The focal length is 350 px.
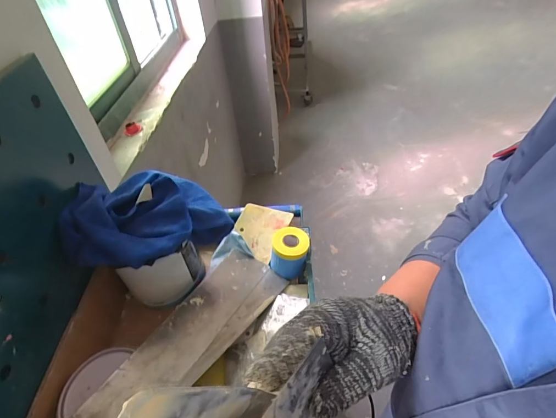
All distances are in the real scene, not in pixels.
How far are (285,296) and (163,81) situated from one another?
0.882m

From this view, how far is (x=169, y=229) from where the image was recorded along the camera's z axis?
0.547 metres

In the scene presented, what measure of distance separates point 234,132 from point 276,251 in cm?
110.3

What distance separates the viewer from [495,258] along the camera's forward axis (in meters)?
0.242

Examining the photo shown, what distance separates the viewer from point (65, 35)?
1204mm

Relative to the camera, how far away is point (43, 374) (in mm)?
478

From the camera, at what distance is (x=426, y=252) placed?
0.361m

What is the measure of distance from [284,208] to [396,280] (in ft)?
1.565

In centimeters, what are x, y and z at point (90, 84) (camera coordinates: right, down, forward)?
(-64.0, -42.4, 118.3)

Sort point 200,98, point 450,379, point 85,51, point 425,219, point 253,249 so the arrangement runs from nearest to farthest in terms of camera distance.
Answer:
point 450,379 → point 253,249 → point 85,51 → point 200,98 → point 425,219

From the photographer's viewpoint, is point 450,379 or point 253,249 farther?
point 253,249

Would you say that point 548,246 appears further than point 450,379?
No

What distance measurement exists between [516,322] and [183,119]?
112.7cm

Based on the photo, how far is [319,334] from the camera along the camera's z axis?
239 mm

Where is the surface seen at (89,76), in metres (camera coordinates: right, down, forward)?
(-0.639, -0.447, 1.171)

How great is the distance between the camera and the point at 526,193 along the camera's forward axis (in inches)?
9.21

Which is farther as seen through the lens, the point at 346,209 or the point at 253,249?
the point at 346,209

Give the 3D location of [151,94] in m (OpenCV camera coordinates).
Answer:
(-0.396, -0.359, 1.085)

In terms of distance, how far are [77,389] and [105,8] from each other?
0.953 meters

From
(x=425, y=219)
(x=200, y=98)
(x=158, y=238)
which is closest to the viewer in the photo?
(x=158, y=238)

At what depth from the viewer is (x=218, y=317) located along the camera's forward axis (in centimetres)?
59.8

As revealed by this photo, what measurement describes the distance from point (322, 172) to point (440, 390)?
5.901 feet

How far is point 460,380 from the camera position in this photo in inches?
9.66
